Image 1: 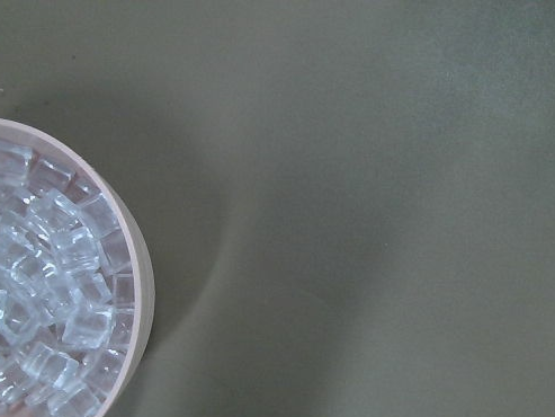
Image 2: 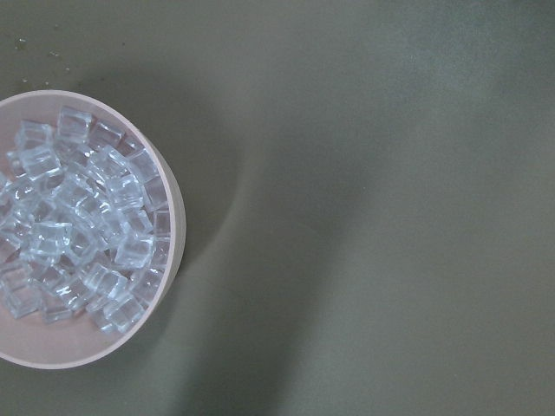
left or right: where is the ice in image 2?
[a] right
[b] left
[b] left
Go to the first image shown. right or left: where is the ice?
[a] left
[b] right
[a] left
